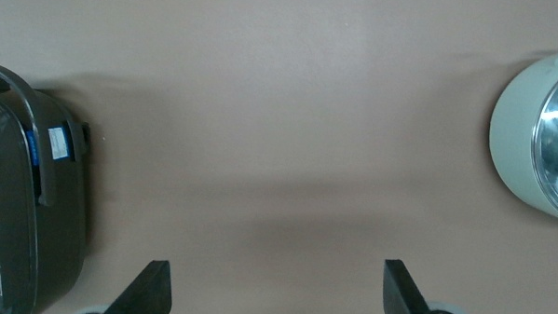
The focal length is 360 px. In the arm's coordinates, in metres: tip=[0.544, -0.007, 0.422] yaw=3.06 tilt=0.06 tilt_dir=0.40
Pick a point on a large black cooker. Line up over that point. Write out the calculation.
Large black cooker: pixel (37, 211)
Spot straight below the gripper: (308, 140)
Gap right in the picture ≈ -0.346 m
Gap up in the picture ≈ -0.067 m
Picture right, in the arm's axes = (cos(yaw), sin(yaw)) = (cos(3.06), sin(3.06)) = (-0.997, 0.082)
Picture up, in the arm's axes = (-sin(yaw), cos(yaw)) = (-0.082, -0.997)
Move = gap right · picture right + gap up · picture up = -0.346 · (-0.997, 0.082) + (-0.067) · (-0.082, -0.997) = (0.350, 0.038) m
Target = tip + move = (0.544, -0.007) + (0.350, 0.038) = (0.894, 0.031) m
Distance to move = √(0.350² + 0.038²) = 0.352 m
Lined up to begin with (within 0.02 m)? 0.352 ≥ 0.02, so no
